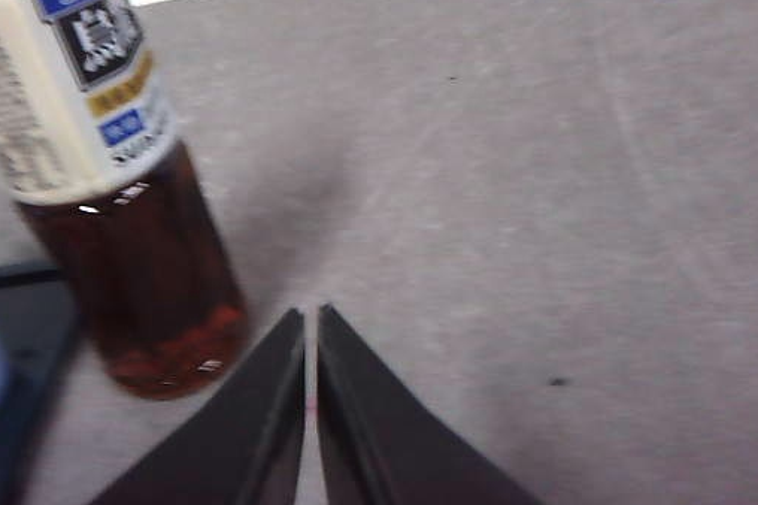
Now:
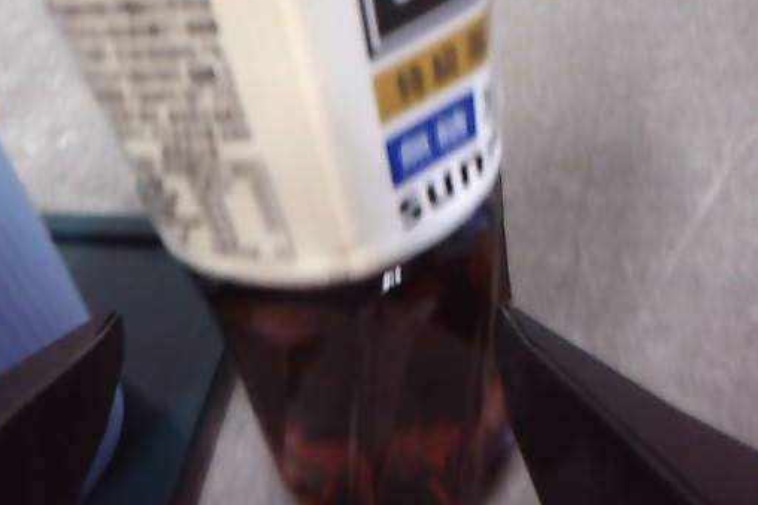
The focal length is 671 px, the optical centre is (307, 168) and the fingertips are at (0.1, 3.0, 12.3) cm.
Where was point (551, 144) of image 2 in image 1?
[289, 184]
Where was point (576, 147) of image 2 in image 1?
[303, 183]
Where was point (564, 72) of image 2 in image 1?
[302, 143]
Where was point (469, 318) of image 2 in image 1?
[177, 228]
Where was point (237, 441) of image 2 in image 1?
[83, 372]
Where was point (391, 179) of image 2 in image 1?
[106, 144]
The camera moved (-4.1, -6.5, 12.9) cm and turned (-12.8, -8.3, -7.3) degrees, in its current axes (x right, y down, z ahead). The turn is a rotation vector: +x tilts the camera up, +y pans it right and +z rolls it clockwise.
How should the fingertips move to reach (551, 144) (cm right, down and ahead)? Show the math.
In image 1: (289, 184)
Lens distortion: small
Without the rotation = (289, 184) rotated by (12.8, 8.3, 7.3) degrees = (395, 36)
Disparity in x = 395 - 551 = -156 px
Pixels from centre = 395 - 307 = 88 px
Depth = (focal length · move right - pixels from centre · move ahead) / disparity = (671 · (-4.1) - 88 · 12.9) / (-156) = (-2751.1 - 1135.2) / (-156) = -3886.3 / (-156) = 24.9 cm
Right of the camera = (x - centre x) · depth / focal length = (551 - 307) · 24.9 / 671 = 9.1 cm
Down from the camera = (y - centre y) · depth / focal length = (144 - 168) · 24.9 / 671 = -0.9 cm
From the fingertips = (right, down, depth) - fingertips = (9.1, -0.9, 24.9) - (0.1, 3.0, 12.3) = (9.0, -3.9, 12.6) cm
Would closing now pinch that exact spot? no
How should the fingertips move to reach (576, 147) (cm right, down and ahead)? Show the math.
In image 1: (303, 183)
Lens distortion: small
Without the rotation = (303, 183) rotated by (12.8, 8.3, 7.3) degrees = (410, 37)
Disparity in x = 410 - 576 = -166 px
Pixels from centre = 410 - 307 = 103 px
Depth = (focal length · move right - pixels from centre · move ahead) / disparity = (671 · (-4.1) - 103 · 12.9) / (-166) = (-2751.1 - 1328.7) / (-166) = -4079.8 / (-166) = 24.6 cm
Right of the camera = (x - centre x) · depth / focal length = (576 - 307) · 24.6 / 671 = 9.9 cm
Down from the camera = (y - centre y) · depth / focal length = (147 - 168) · 24.6 / 671 = -0.8 cm
From the fingertips = (right, down, depth) - fingertips = (9.9, -0.8, 24.6) - (0.1, 3.0, 12.3) = (9.8, -3.8, 12.3) cm
Would closing now pinch that exact spot? no
